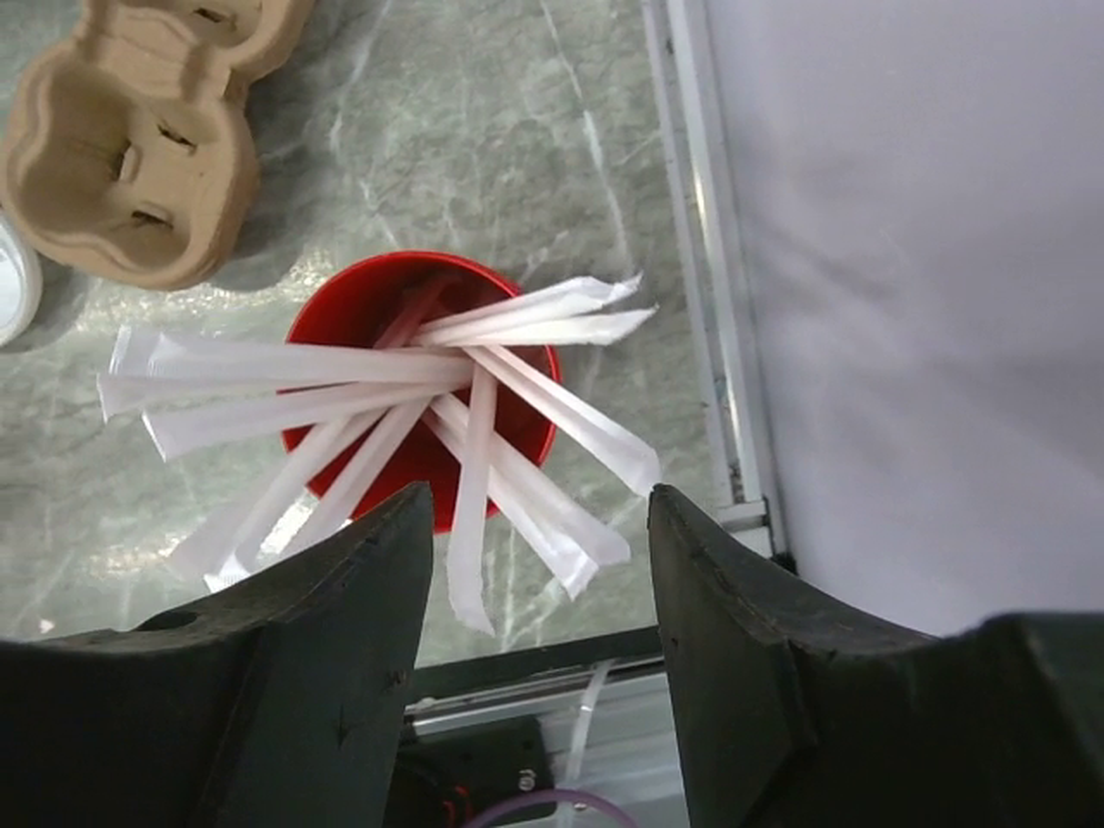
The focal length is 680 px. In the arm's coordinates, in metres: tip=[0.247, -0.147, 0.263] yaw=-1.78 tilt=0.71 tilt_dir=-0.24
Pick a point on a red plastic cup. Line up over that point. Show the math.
Red plastic cup: pixel (354, 306)
Where the gripper would land: (545, 419)
Gap right in the image ≈ -0.081 m
Gap up in the image ≈ 0.039 m
Image right, in the arm's axes = (cos(yaw), sin(yaw)) = (cos(-1.78), sin(-1.78)) = (-0.208, -0.978)
Image up, in the arm's axes = (-sin(yaw), cos(yaw)) = (0.978, -0.208)
Move = gap right * image right + gap up * image up = -0.081 * (-0.208, -0.978) + 0.039 * (0.978, -0.208) = (0.055, 0.071) m
Target = tip + move = (0.247, -0.147) + (0.055, 0.071) = (0.302, -0.076) m
Distance to move = sqrt(0.055^2 + 0.071^2) = 0.090 m
Lined up before the move (within 0.02 m)? 0.090 >= 0.02, so no
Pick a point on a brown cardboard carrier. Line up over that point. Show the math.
Brown cardboard carrier: pixel (128, 156)
Where the gripper would land: (545, 419)
Gap right in the image ≈ -0.219 m
Gap up in the image ≈ 0.117 m
Image right, in the arm's axes = (cos(yaw), sin(yaw)) = (cos(-1.78), sin(-1.78)) = (-0.208, -0.978)
Image up, in the arm's axes = (-sin(yaw), cos(yaw)) = (0.978, -0.208)
Move = gap right * image right + gap up * image up = -0.219 * (-0.208, -0.978) + 0.117 * (0.978, -0.208) = (0.160, 0.190) m
Target = tip + move = (0.247, -0.147) + (0.160, 0.190) = (0.407, 0.043) m
Distance to move = sqrt(0.160^2 + 0.190^2) = 0.248 m
Lined up before the move (within 0.02 m)? 0.248 >= 0.02, so no
